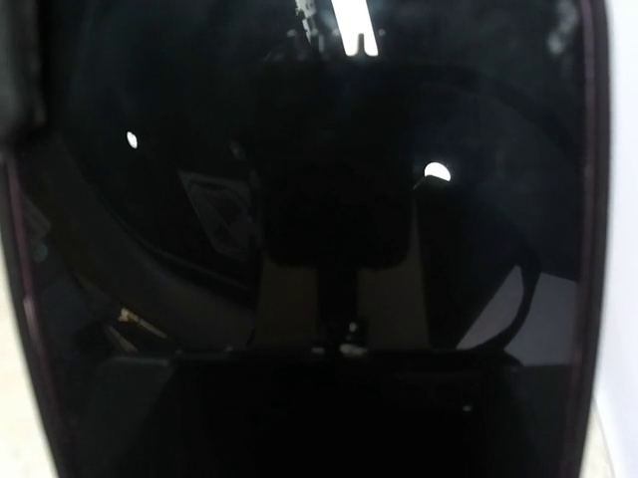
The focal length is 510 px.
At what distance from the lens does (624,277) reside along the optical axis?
0.47 m

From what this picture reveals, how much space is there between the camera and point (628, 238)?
466 millimetres

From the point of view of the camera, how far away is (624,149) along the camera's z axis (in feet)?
1.51

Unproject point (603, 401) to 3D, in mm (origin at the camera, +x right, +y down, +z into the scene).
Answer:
(311, 175, 488)

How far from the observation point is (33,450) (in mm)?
202

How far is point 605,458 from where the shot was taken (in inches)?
17.81

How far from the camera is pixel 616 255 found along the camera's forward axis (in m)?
0.48

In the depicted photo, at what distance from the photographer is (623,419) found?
0.47 metres

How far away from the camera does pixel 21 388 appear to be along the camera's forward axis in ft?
0.68

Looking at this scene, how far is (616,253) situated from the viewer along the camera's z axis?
0.48m
